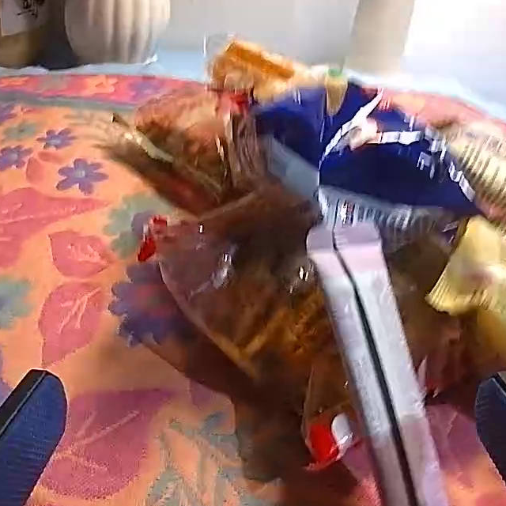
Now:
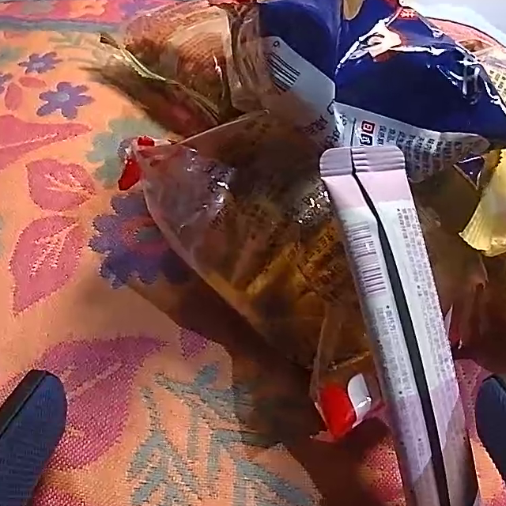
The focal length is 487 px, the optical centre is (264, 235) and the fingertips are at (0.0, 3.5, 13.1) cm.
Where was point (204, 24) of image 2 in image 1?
[207, 108]
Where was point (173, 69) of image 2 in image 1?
[180, 150]
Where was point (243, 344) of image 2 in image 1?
[244, 394]
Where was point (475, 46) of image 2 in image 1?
[450, 124]
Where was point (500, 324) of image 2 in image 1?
[471, 371]
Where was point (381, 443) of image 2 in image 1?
[363, 478]
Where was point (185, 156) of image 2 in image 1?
[194, 234]
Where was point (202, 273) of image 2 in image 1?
[209, 334]
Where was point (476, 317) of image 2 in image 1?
[450, 366]
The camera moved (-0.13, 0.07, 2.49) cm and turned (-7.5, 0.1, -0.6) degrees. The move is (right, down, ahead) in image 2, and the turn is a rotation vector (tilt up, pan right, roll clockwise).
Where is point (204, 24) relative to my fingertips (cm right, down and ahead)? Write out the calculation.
Same point in image 1: (207, 108)
Lens distortion: too large to triangulate
Depth ≈ 22.6 cm
Right of the camera ≈ -3.0 cm
Down from the camera ≈ -10.5 cm
From the fingertips = (right, down, depth) - fingertips = (-3.0, -10.5, 22.6) - (0.0, 3.5, 13.1) = (-3.0, -14.0, 9.5) cm
Would closing now pinch that exact spot? no
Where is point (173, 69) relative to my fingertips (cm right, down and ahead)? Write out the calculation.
Same point in image 1: (180, 150)
Lens distortion: too large to triangulate
Depth ≈ 22.0 cm
Right of the camera ≈ -4.3 cm
Down from the camera ≈ -7.9 cm
From the fingertips = (right, down, depth) - fingertips = (-4.3, -7.9, 22.0) - (0.0, 3.5, 13.1) = (-4.3, -11.4, 8.9) cm
Would closing now pinch that exact spot? no
